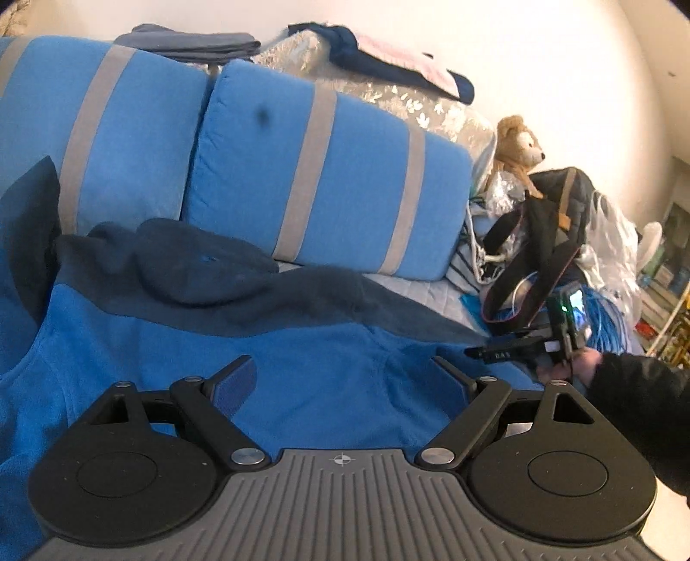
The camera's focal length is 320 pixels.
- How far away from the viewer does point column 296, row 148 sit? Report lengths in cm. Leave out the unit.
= 48
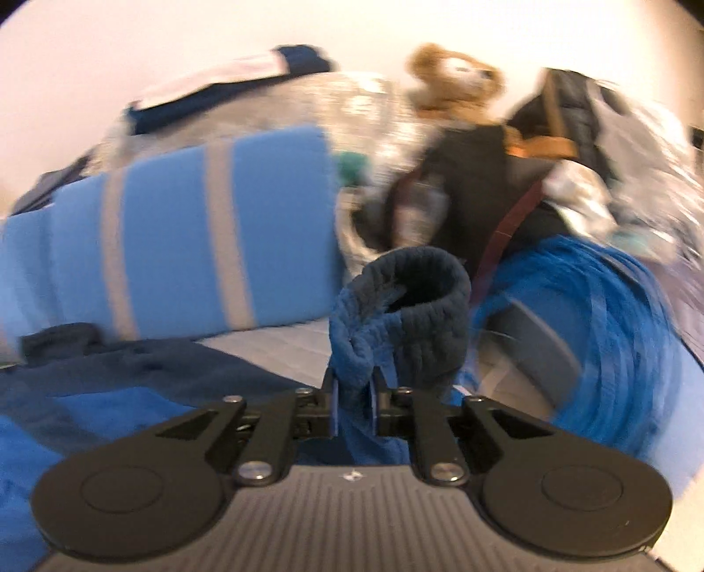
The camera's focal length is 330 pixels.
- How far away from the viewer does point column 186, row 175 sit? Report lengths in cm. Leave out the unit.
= 47
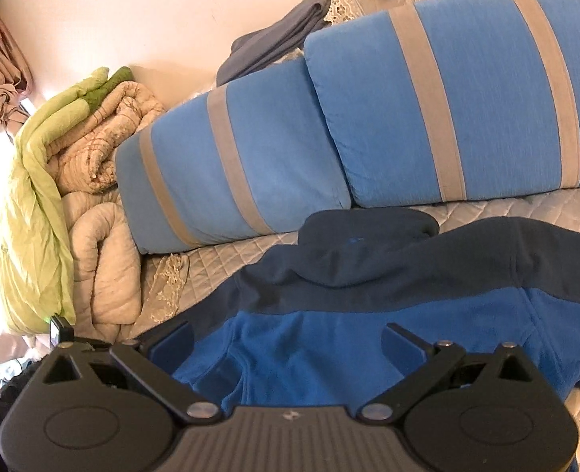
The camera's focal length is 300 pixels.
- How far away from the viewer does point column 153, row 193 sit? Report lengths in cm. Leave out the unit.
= 64
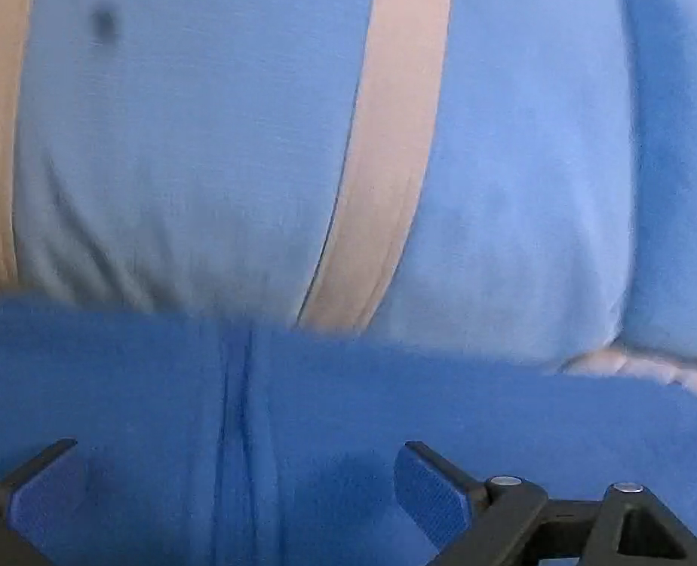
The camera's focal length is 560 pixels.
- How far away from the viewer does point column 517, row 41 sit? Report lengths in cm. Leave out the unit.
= 25
